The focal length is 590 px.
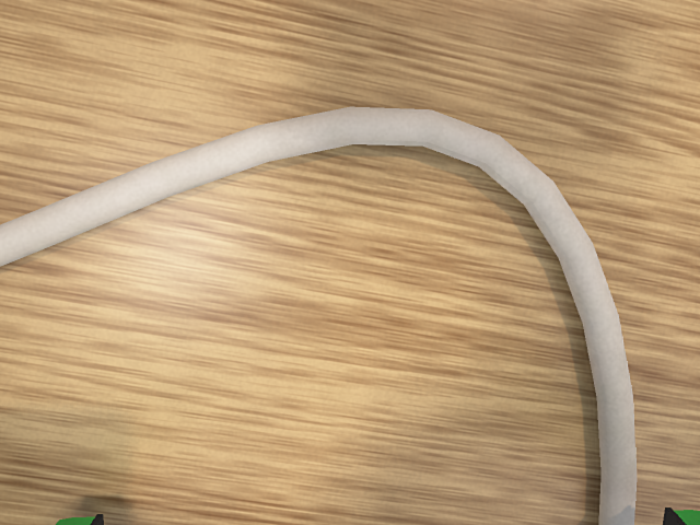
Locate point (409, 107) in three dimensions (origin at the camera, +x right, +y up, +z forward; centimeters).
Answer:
(1.1, 2.9, 11.1)

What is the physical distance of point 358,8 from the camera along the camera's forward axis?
108 mm

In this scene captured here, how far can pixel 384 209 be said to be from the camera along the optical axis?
11.3cm

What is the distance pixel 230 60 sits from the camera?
107 millimetres

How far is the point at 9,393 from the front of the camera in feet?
0.36

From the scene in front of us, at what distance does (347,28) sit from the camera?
0.11 m

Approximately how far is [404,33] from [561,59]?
3.1 cm

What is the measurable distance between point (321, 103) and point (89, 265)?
53 mm

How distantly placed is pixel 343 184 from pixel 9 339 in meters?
0.07

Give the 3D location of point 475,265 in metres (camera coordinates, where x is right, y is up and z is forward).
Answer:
(0.025, -0.001, 0.116)

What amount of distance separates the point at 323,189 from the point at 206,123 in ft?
0.08

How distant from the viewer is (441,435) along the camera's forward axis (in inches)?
4.73

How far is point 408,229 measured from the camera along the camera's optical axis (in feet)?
0.37

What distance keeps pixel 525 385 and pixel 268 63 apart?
0.265 feet

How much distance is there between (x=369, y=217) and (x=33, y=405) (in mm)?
73

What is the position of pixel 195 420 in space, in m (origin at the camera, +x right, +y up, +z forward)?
(-0.030, -0.031, 0.115)

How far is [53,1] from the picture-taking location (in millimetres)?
103

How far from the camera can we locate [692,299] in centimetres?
12.2
